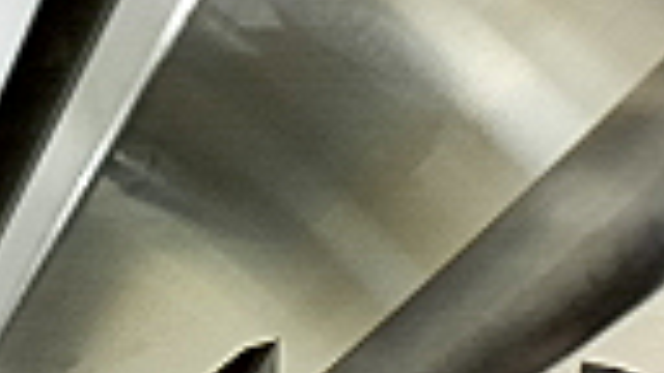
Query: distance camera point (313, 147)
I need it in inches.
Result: 6.2in
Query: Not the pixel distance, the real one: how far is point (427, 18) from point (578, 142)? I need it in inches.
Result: 2.8in
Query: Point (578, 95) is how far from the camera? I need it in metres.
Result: 0.144m
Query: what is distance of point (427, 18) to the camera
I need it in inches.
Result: 5.1in
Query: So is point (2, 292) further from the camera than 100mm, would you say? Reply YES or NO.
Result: YES
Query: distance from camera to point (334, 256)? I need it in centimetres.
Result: 19.7cm
